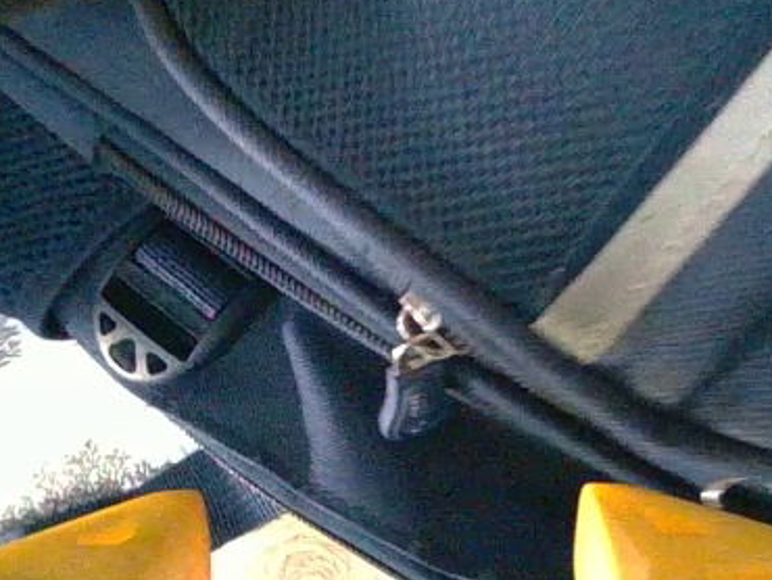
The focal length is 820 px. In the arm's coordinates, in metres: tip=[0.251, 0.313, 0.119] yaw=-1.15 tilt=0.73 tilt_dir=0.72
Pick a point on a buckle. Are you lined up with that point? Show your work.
Buckle: pixel (142, 336)
Where the gripper would land if lowered straight down: (500, 480)
Error right in the picture ≈ -0.073 m
Error up in the picture ≈ 0.033 m
Picture right, in the arm's axes = (cos(yaw), sin(yaw)) = (cos(-1.15), sin(-1.15)) = (0.408, -0.913)
Picture up, in the arm's axes = (-sin(yaw), cos(yaw)) = (0.913, 0.408)
Move = error right · picture right + error up · picture up = -0.073 · (0.408, -0.913) + 0.033 · (0.913, 0.408) = (0.000, 0.080) m
Target = tip + move = (0.251, 0.313) + (0.000, 0.080) = (0.251, 0.393) m
Distance to move = √(0.000² + 0.080²) = 0.080 m
Lined up (within 0.02 m)? 0.080 ≥ 0.02, so no
